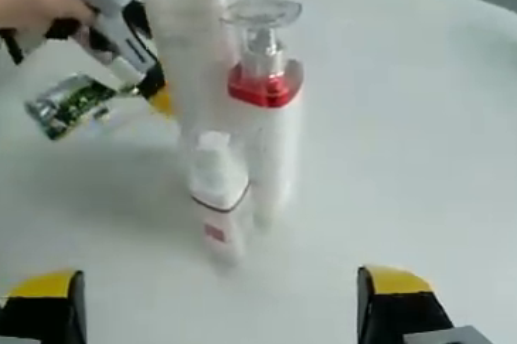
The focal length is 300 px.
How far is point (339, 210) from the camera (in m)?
0.237
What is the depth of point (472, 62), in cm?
38.2
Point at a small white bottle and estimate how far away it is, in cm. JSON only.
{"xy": [217, 179], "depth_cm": 15.0}
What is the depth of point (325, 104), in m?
0.340
